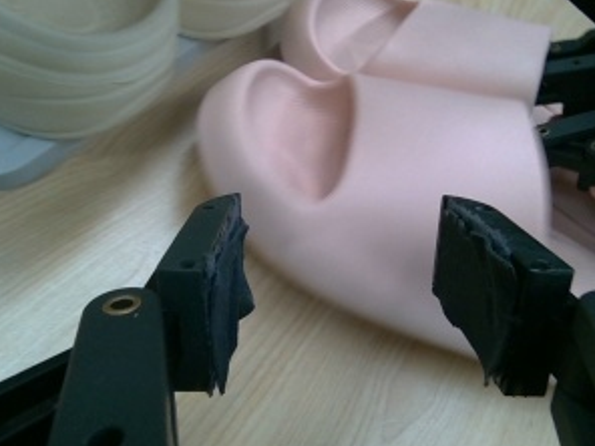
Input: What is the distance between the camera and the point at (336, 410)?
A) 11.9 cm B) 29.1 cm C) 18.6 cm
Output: C
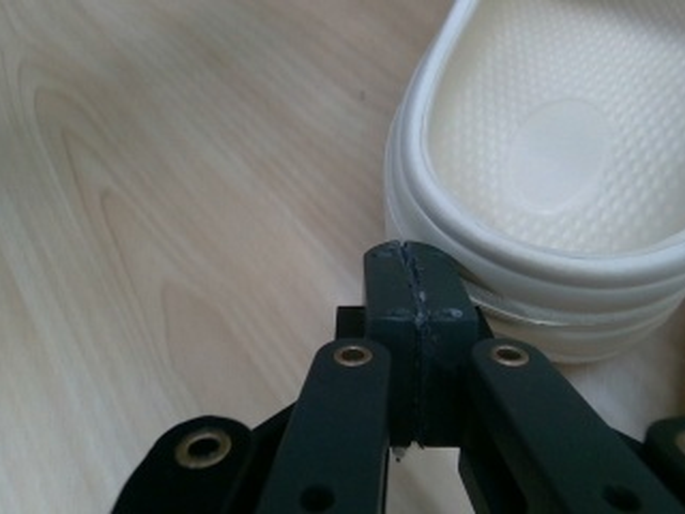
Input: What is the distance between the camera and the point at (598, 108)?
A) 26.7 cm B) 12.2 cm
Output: B
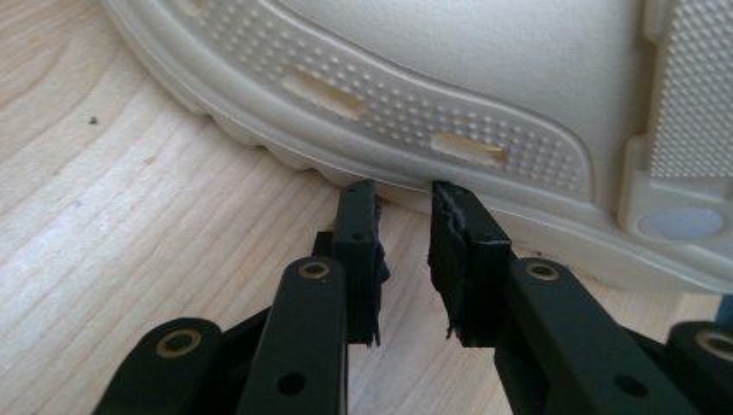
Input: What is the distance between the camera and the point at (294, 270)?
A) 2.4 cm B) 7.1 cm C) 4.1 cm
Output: B
